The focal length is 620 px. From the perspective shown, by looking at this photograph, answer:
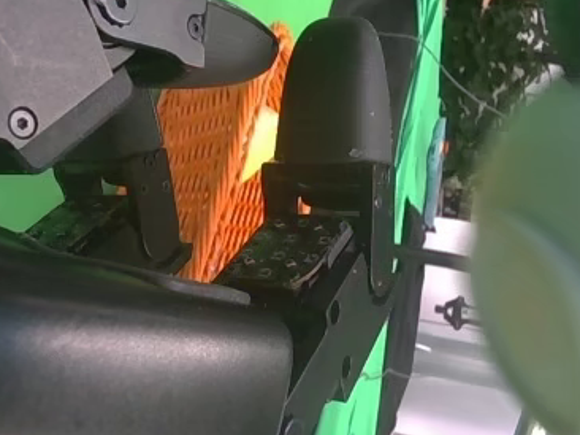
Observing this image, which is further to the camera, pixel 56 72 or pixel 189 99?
pixel 189 99

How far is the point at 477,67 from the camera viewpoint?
4556 millimetres

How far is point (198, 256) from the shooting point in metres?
0.326

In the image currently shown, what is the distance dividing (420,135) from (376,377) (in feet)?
1.967

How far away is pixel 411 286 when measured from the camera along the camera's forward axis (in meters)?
1.323

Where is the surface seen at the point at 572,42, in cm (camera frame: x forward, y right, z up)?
(20.3, 9.6, 5.9)

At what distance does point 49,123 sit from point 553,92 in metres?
0.183

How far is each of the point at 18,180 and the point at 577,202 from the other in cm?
25.2

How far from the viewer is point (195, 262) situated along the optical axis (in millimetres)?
325

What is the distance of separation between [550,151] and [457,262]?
29.73 inches

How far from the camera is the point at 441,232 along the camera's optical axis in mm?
2103

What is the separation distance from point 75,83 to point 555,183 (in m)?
0.158

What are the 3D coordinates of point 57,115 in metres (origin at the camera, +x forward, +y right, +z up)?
(0.084, -0.032, 0.014)

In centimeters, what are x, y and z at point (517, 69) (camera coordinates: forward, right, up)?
(452.2, 170.3, 111.2)

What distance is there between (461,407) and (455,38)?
3183 millimetres

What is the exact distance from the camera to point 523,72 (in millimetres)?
4525

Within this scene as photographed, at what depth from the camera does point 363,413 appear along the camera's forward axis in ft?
3.342

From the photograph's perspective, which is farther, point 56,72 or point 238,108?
point 238,108

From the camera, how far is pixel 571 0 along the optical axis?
20.3 centimetres

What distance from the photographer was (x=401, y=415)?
2.023 meters
